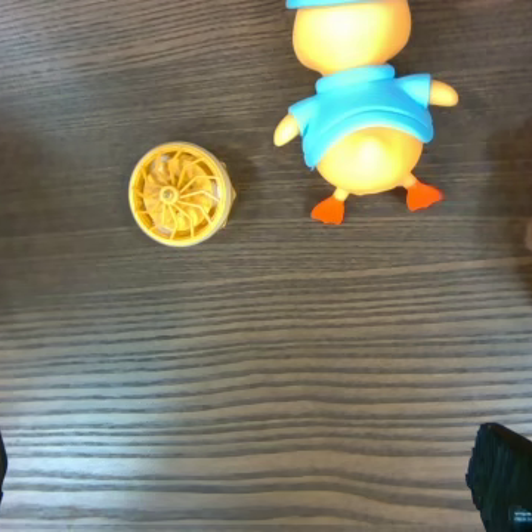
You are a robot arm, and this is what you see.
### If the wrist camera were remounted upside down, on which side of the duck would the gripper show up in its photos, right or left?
Right.

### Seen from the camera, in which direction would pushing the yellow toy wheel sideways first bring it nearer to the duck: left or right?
Right.

